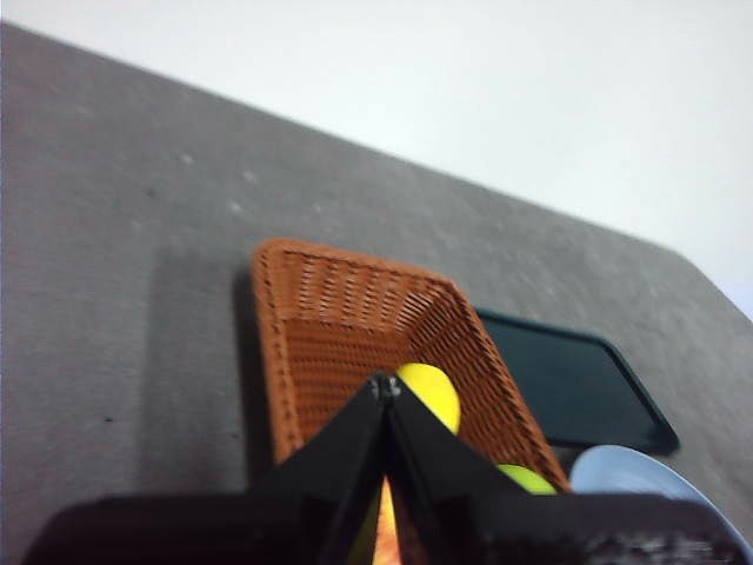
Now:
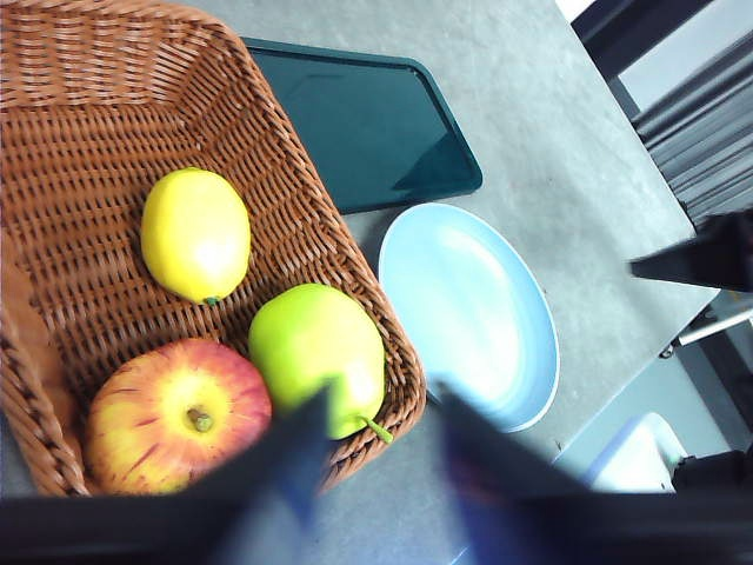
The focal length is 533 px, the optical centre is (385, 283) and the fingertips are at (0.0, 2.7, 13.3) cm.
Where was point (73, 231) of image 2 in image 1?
[330, 400]
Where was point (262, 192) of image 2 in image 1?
[471, 398]
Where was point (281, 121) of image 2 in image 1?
[489, 346]
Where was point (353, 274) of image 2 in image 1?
[546, 474]
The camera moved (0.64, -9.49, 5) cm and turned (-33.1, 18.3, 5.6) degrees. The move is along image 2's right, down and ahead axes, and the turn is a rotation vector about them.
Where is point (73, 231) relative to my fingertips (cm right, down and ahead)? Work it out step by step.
Match in image 1: (330, 400)
Lens distortion: small
With the camera's turn undone = (330, 400) rotated by (33.1, -18.3, -5.6) degrees = (131, 90)
Shift in y = 90 − 231 = -141 px
Pixels from centre = 90 − 283 = -193 px
Depth = (focal length × move down − pixels from centre × move ahead) / shift = (533 × (-9.49) − (-193) × 5) / (-141) = (-5058.17 − (-965)) / (-141) = -4093.17 / (-141) = 29.0 cm
Right of the camera = (x − centre x) × depth / focal length = (73 − 385) × 29.0 / 533 = -17.0 cm
Down from the camera = (y − centre y) × depth / focal length = (231 − 283) × 29.0 / 533 = -2.8 cm
Offset = (right, down, depth) − fingertips = (-17.0, -2.8, 29.0) − (0.0, 2.7, 13.3) = (-17.0, -5.5, 15.7) cm
Would closing now pinch that exact spot? no
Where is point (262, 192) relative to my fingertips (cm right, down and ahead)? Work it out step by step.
Match in image 1: (471, 398)
Lens distortion: small
With the camera's turn undone = (471, 398) rotated by (33.1, -18.3, -5.6) degrees = (290, 76)
Shift in y = 76 − 192 = -116 px
Pixels from centre = 76 − 283 = -207 px
Depth = (focal length × move down − pixels from centre × move ahead) / shift = (533 × (-9.49) − (-207) × 5) / (-116) = (-5058.17 − (-1035)) / (-116) = -4023.17 / (-116) = 34.7 cm
Right of the camera = (x − centre x) × depth / focal length = (262 − 385) × 34.7 / 533 = -8.0 cm
Down from the camera = (y − centre y) × depth / focal length = (192 − 283) × 34.7 / 533 = -5.9 cm
Offset = (right, down, depth) − fingertips = (-8.0, -5.9, 34.7) − (0.0, 2.7, 13.3) = (-8.0, -8.6, 21.4) cm
Would closing now pinch that exact spot? no
